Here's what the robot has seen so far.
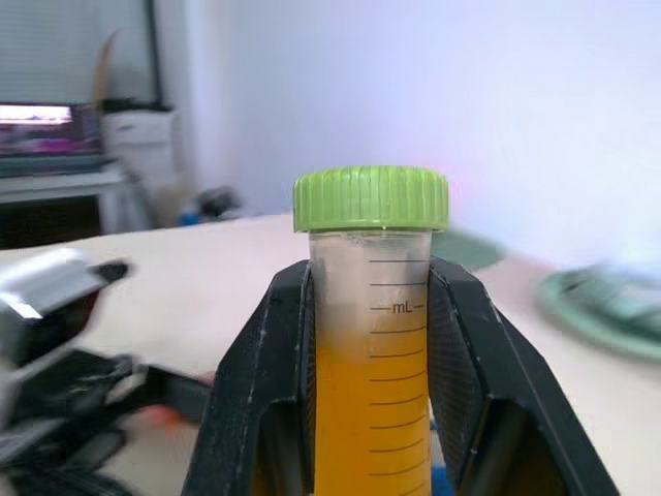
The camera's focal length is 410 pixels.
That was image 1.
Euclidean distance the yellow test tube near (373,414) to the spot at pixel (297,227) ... 44 mm
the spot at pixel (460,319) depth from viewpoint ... 72 mm
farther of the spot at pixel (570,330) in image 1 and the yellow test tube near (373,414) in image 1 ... The spot at pixel (570,330) in image 1
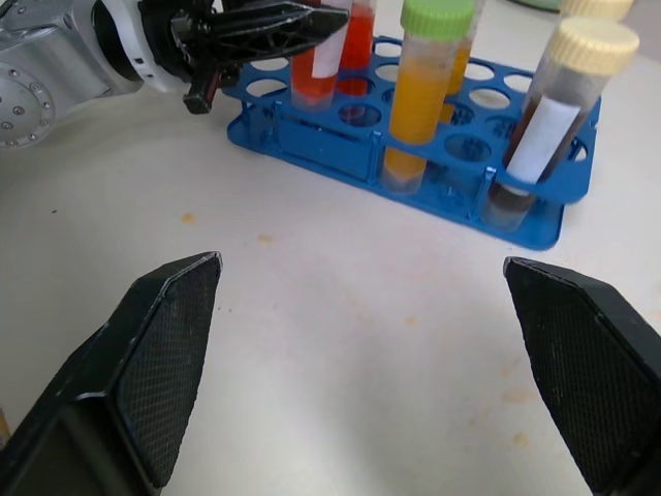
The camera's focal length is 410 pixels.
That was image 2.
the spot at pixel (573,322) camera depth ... 75 mm
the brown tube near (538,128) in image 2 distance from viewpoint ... 214 mm
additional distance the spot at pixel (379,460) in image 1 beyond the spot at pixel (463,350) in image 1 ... 25 mm
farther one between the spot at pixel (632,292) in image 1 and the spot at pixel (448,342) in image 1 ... The spot at pixel (632,292) in image 1
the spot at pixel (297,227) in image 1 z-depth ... 92 mm
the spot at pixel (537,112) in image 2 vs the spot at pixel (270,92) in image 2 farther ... The spot at pixel (270,92) in image 2
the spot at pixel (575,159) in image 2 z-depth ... 258 mm
